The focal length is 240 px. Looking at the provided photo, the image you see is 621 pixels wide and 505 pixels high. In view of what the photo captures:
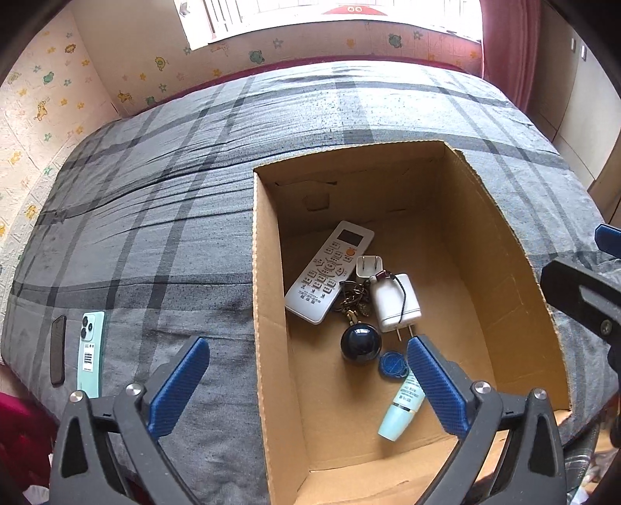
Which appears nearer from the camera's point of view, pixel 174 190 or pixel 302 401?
pixel 302 401

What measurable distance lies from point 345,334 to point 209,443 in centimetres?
18.8

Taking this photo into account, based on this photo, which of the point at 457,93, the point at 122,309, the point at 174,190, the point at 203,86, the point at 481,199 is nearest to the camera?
the point at 481,199

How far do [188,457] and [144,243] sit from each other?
339mm

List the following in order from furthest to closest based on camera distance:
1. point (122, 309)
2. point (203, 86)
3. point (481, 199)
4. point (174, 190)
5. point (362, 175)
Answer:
point (203, 86), point (174, 190), point (122, 309), point (362, 175), point (481, 199)

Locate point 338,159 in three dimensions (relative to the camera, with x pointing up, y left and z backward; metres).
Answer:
(0.112, -0.033, -0.225)

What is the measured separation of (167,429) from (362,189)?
0.274 metres

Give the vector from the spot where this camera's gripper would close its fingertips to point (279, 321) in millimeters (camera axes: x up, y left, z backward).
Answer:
(-4, 20, -44)

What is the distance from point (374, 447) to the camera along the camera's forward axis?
0.178 metres

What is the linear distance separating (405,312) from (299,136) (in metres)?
0.386

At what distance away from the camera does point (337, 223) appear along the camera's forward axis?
301 millimetres

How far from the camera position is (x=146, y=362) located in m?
0.245

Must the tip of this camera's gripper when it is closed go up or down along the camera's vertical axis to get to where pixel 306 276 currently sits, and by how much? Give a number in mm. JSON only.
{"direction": "up", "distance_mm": 26}

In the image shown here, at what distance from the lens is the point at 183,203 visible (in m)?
0.380

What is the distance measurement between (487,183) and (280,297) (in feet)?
1.293

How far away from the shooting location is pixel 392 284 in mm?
230

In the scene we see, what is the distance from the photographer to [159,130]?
1.906 feet

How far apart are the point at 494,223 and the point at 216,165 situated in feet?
1.532

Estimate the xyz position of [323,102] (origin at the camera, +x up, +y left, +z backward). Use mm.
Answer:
(409, -42, -485)

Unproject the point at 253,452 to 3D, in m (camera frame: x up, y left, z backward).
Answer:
(-0.180, 0.052, -0.179)

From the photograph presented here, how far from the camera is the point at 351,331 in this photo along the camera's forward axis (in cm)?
20.6

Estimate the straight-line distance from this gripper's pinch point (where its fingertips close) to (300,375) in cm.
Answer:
11.9

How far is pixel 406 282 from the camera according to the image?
23.0 centimetres

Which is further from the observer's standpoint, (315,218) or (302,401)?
(315,218)

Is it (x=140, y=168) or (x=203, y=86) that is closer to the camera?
(x=140, y=168)

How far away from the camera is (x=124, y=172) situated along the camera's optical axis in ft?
1.672

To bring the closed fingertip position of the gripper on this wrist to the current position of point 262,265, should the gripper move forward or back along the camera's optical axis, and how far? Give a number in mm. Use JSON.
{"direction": "forward", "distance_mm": 44}
